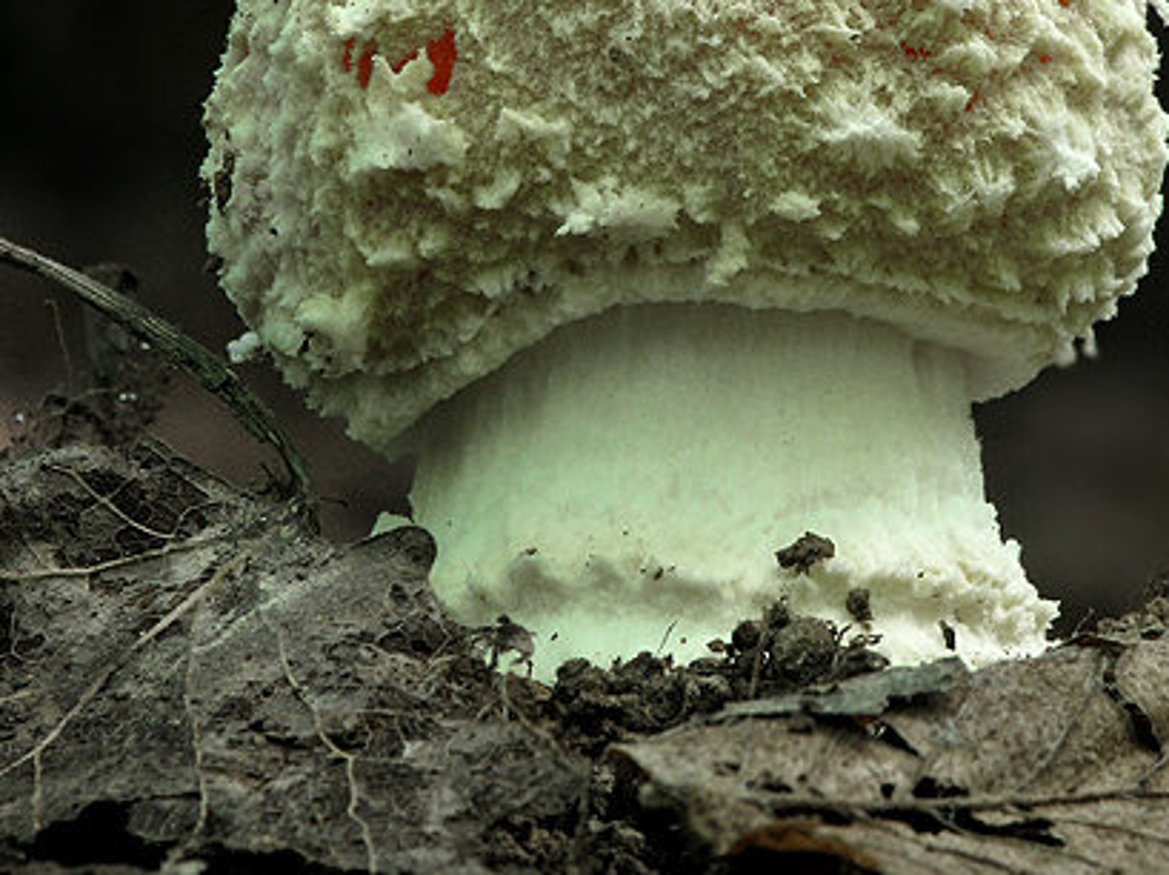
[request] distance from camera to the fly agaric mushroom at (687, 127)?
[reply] About 14.6cm.
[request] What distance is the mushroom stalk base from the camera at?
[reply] Roughly 15.2cm from the viewpoint.
